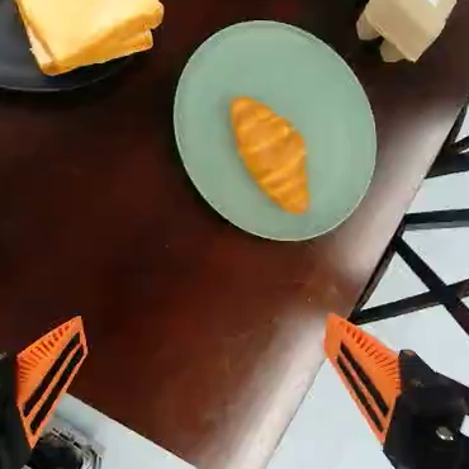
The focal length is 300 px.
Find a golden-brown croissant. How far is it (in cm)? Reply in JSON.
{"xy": [269, 154], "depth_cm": 31.5}
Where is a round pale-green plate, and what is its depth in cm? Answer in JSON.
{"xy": [212, 143], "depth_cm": 33.4}
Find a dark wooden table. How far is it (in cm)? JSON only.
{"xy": [131, 249], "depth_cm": 31.1}
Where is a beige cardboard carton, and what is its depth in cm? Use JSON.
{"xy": [407, 6], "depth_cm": 34.6}
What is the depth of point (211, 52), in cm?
32.7
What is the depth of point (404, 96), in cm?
41.6
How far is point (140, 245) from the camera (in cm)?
31.3
